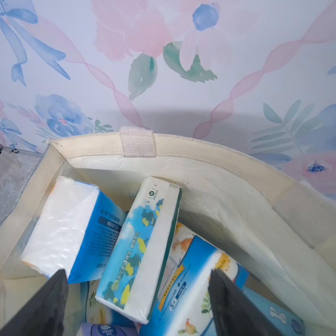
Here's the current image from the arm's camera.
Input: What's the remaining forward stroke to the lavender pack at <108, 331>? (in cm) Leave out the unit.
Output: 6.0
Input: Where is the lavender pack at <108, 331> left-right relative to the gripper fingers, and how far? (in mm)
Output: 40 to the left
